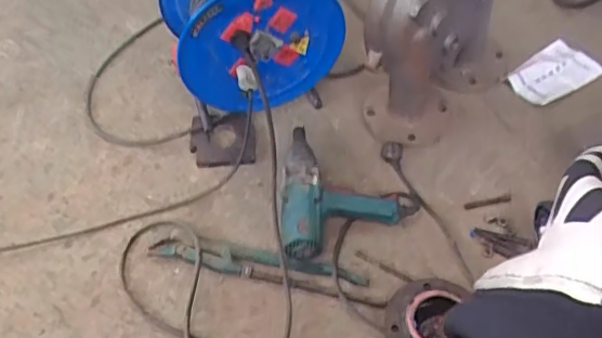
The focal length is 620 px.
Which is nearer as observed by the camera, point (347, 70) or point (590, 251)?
point (590, 251)

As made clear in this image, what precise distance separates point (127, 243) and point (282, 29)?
470mm

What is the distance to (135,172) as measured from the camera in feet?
3.938

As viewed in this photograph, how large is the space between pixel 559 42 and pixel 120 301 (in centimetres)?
106.6

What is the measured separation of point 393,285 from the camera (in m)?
1.017

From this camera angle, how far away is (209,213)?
113.3 cm

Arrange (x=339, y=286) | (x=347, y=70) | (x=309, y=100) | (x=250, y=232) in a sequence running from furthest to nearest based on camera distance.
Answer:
(x=347, y=70), (x=309, y=100), (x=250, y=232), (x=339, y=286)

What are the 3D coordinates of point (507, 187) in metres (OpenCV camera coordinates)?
(0.398, 0.037, 1.190)

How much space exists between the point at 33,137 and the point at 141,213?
316 millimetres

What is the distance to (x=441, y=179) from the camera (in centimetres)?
116.9

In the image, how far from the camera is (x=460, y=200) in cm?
114.7

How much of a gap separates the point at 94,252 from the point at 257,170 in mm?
333

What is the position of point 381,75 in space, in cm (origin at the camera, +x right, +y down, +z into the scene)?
(17.0, -19.7, 129.7)

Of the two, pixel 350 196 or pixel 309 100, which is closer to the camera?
pixel 350 196

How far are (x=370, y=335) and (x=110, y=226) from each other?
506 millimetres

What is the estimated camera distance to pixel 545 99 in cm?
132.9

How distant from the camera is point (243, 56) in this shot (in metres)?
1.097

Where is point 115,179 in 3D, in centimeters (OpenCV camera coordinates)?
(-35.7, 2.0, 118.7)

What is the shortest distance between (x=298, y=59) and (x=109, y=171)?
0.427 m

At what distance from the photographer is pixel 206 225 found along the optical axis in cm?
111.3

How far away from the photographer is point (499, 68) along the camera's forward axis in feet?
4.779

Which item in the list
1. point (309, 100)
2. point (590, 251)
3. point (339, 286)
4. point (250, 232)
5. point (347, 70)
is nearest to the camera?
point (590, 251)

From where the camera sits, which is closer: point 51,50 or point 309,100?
point 309,100
